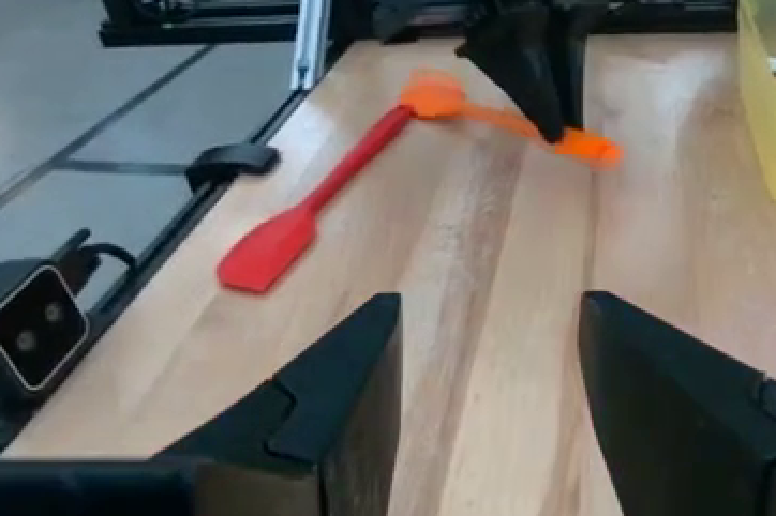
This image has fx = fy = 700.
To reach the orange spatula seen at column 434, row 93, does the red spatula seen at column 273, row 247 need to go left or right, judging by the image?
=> right
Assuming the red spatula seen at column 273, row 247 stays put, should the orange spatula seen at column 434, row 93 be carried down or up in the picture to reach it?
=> down
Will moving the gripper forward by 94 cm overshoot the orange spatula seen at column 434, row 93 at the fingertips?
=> yes
